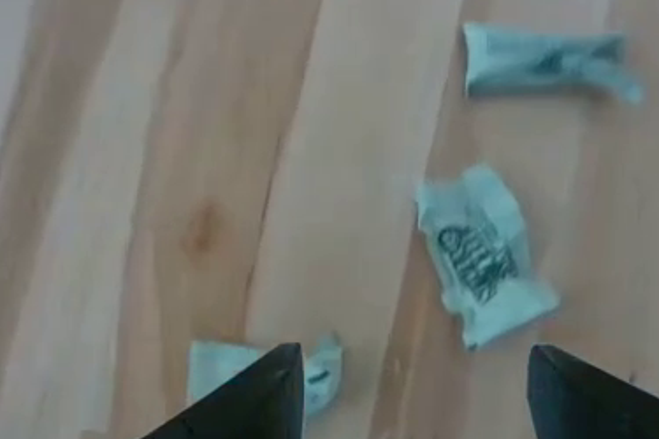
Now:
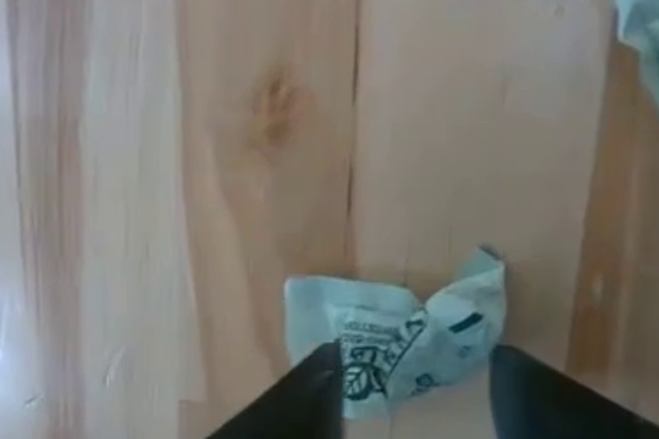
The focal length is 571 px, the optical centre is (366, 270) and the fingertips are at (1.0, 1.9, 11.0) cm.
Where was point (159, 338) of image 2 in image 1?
[77, 380]
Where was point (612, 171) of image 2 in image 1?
[409, 297]
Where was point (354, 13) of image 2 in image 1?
[268, 179]
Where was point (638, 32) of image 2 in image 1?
[427, 224]
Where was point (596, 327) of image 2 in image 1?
[393, 391]
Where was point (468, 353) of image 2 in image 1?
[317, 400]
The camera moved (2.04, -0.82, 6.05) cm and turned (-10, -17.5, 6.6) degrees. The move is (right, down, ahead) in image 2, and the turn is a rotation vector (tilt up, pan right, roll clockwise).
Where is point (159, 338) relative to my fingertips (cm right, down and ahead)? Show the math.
In image 1: (77, 380)
Lens distortion: small
Without the rotation = (77, 380) rotated by (10, 17.5, -6.6) degrees = (283, 292)
Disparity in x = 283 - 159 = 124 px
Pixels from centre = 283 - 366 = -83 px
Depth = (focal length * move right - pixels from centre * move ahead) / disparity = (571 * 2.04 - (-83) * 6.05) / 124 = (1164.84 - (-502.15)) / 124 = 1666.99 / 124 = 13.4 cm
Right of the camera = (x - centre x) * depth / focal length = (159 - 366) * 13.4 / 571 = -4.9 cm
Down from the camera = (y - centre y) * depth / focal length = (338 - 270) * 13.4 / 571 = 1.6 cm
From the fingertips = (right, down, depth) - fingertips = (-4.9, 1.6, 13.4) - (1.0, 1.9, 11.0) = (-5.9, -0.3, 2.4) cm
Would closing now pinch that exact spot? no
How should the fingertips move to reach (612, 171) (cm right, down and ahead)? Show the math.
In image 1: (409, 297)
Lens distortion: small, but the shift is too small to rely on once the turn is undone
Depth by eye ≈ 10.4 cm
Right of the camera = (x - centre x) * depth / focal length = (612 - 366) * 10.4 / 571 = 4.5 cm
Down from the camera = (y - centre y) * depth / focal length = (171 - 270) * 10.4 / 571 = -1.8 cm
From the fingertips = (right, down, depth) - fingertips = (4.5, -1.8, 10.4) - (1.0, 1.9, 11.0) = (3.5, -3.7, -0.6) cm
Would closing now pinch that exact spot? no
